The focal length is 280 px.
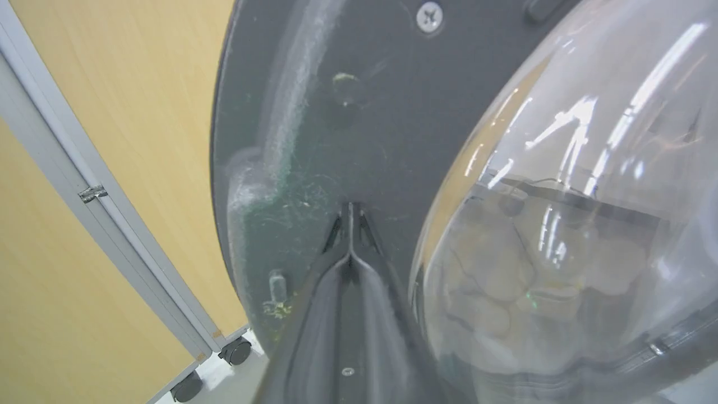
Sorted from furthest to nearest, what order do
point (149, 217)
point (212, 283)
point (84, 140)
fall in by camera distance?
point (212, 283) > point (149, 217) > point (84, 140)

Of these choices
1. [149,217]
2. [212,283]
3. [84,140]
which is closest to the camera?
[84,140]

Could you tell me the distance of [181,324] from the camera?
54.2cm

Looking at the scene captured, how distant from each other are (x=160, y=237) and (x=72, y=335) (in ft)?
0.72

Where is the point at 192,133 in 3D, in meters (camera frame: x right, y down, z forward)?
(-0.261, -0.098, 0.432)

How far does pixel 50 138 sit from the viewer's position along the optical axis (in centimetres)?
34.1

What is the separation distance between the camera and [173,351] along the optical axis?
55.3cm

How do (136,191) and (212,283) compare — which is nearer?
(136,191)

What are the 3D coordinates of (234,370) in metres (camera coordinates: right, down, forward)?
(-0.300, 0.431, 0.662)

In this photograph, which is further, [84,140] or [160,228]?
[160,228]

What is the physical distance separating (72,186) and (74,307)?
0.686 ft

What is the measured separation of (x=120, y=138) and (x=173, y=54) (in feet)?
0.47

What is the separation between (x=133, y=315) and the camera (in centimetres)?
48.0

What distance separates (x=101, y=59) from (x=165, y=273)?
35.1cm

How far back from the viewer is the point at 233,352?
641 mm

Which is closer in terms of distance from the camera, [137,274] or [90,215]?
[90,215]

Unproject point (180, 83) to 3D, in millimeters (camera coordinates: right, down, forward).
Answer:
(-262, -166, 401)

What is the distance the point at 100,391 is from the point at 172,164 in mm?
470

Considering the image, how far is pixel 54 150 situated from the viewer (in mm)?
347

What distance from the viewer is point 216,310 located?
0.58m

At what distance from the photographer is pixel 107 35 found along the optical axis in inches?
13.28

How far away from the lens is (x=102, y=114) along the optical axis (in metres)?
0.36
